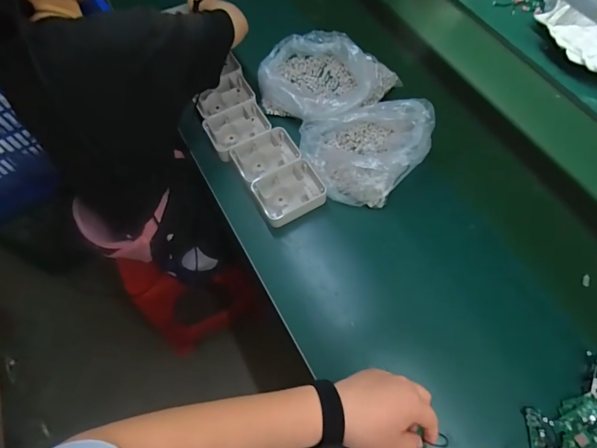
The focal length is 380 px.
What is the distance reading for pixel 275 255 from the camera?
0.745m

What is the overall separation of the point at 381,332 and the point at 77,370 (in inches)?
43.75

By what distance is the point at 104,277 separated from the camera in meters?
1.414

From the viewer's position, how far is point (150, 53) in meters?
0.655

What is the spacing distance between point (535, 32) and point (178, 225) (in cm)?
99.5

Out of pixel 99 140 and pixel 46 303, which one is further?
pixel 46 303

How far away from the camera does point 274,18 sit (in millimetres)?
988

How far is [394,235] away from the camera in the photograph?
73.3cm

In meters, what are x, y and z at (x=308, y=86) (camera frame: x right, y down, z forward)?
(0.025, -0.319, 0.882)

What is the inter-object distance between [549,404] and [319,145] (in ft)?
2.016

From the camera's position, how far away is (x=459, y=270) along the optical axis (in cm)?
69.4

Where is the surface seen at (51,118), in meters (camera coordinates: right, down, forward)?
(-0.396, -0.171, 0.645)

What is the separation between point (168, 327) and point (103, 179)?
57.0 centimetres

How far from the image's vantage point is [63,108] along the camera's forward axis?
633mm

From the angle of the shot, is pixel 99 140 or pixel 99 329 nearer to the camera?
pixel 99 140

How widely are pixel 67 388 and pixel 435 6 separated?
1.632 metres

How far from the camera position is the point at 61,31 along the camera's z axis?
24.50 inches

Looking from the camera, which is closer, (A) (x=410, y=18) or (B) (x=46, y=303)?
(A) (x=410, y=18)

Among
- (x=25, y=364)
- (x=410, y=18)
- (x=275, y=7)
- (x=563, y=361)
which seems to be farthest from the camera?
(x=25, y=364)

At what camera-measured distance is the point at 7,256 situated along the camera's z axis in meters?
1.280

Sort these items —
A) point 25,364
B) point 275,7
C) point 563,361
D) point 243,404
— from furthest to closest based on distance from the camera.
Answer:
point 25,364 → point 275,7 → point 563,361 → point 243,404

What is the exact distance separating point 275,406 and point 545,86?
962 millimetres

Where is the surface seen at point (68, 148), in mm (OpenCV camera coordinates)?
(-400, -132, 697)
